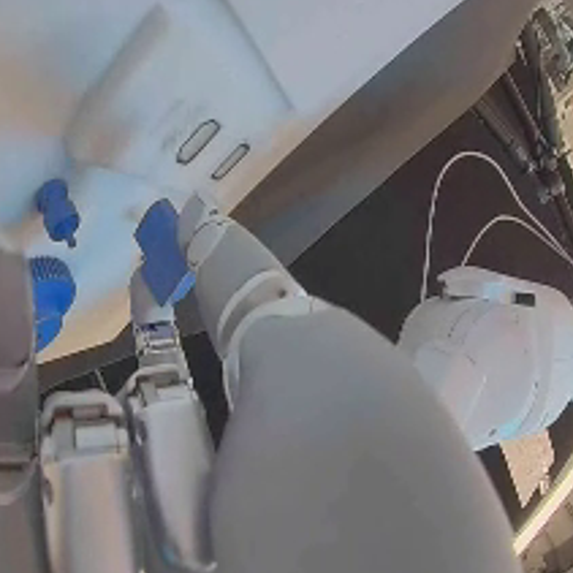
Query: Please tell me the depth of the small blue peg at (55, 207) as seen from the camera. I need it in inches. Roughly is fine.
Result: 5
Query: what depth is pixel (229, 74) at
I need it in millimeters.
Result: 144
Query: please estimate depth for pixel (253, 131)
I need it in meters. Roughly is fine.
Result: 0.19
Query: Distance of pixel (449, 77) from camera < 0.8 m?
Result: Yes
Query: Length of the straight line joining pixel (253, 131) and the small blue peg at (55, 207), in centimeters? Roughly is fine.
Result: 11
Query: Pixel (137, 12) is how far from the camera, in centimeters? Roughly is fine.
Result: 9
